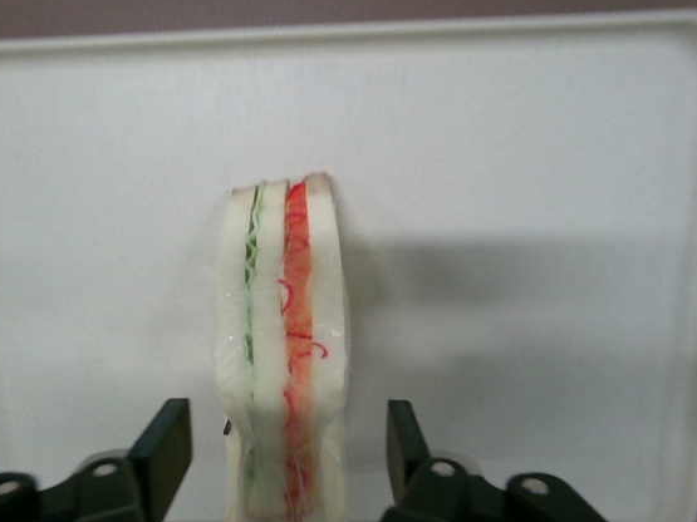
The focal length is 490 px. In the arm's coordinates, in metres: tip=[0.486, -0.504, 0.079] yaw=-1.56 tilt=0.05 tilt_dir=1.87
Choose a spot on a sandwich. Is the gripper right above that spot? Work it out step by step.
Sandwich: pixel (288, 356)
Spot straight below the gripper: (291, 418)
Error right in the picture ~ -0.002 m
Error up in the picture ~ 0.020 m
Picture right, in the arm's axes = (cos(yaw), sin(yaw)) = (cos(-1.56), sin(-1.56)) = (0.011, -1.000)
Picture up, in the arm's axes = (-sin(yaw), cos(yaw)) = (1.000, 0.011)
Move = error right * picture right + error up * picture up = -0.002 * (0.011, -1.000) + 0.020 * (1.000, 0.011) = (0.020, 0.002) m
Target = tip + move = (0.486, -0.504) + (0.020, 0.002) = (0.506, -0.502) m
Distance to move = sqrt(0.020**2 + 0.002**2) = 0.02010 m
Lined up (within 0.02 m)? 0.02010 >= 0.02, so no
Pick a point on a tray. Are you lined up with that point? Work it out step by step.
Tray: pixel (525, 206)
Spot straight below the gripper: (291, 418)
Error right in the picture ~ 0.101 m
Error up in the picture ~ 0.065 m
Picture right, in the arm's axes = (cos(yaw), sin(yaw)) = (cos(-1.56), sin(-1.56)) = (0.011, -1.000)
Picture up, in the arm's axes = (-sin(yaw), cos(yaw)) = (1.000, 0.011)
Move = error right * picture right + error up * picture up = 0.101 * (0.011, -1.000) + 0.065 * (1.000, 0.011) = (0.066, -0.100) m
Target = tip + move = (0.486, -0.504) + (0.066, -0.100) = (0.552, -0.604) m
Distance to move = sqrt(0.066**2 + (-0.100)**2) = 0.120 m
Lined up (within 0.02 m)? 0.120 >= 0.02, so no
